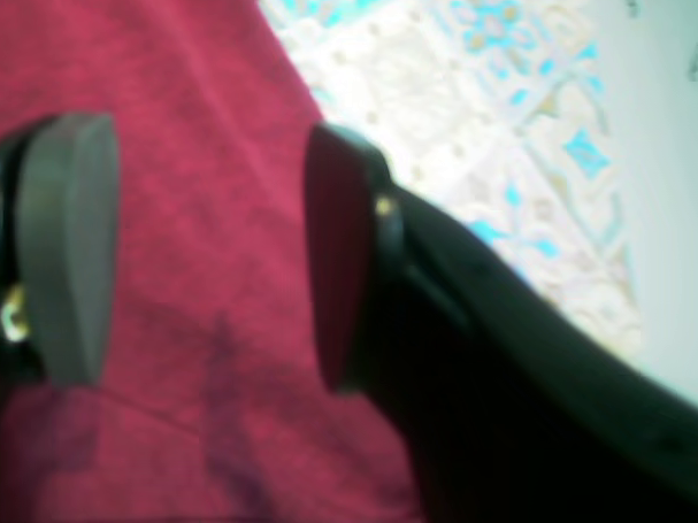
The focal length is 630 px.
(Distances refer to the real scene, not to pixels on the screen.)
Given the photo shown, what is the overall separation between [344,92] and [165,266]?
13.8 cm

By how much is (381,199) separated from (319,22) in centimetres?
24.1

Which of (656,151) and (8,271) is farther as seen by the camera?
(656,151)

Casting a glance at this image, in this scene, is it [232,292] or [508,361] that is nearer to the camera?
[508,361]

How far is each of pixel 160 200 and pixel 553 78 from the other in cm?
28.1

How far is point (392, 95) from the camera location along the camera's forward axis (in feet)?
1.039

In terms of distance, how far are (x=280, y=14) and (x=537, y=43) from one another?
184mm

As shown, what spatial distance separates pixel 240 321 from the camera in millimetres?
215

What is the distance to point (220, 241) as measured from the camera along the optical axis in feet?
0.712

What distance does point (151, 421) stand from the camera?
197mm

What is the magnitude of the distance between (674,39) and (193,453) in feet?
1.533

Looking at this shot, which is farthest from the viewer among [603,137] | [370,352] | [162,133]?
[603,137]

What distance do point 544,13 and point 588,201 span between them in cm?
12.6

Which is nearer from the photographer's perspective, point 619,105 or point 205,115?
point 205,115

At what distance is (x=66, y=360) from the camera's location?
0.087 meters

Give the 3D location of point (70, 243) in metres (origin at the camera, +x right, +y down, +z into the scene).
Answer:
(-0.037, -0.002, 0.080)

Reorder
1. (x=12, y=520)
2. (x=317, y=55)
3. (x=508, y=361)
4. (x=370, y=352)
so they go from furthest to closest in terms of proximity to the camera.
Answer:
(x=317, y=55) > (x=12, y=520) > (x=370, y=352) > (x=508, y=361)

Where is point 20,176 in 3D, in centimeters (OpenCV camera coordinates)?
(-4.5, -1.1, 7.9)

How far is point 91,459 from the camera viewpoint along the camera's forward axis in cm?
18.4

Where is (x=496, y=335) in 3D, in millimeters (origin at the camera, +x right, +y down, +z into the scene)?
(14, 7, 71)

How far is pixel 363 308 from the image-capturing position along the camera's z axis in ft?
0.289

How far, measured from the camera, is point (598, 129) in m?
0.411

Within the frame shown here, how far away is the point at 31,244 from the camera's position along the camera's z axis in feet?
0.251
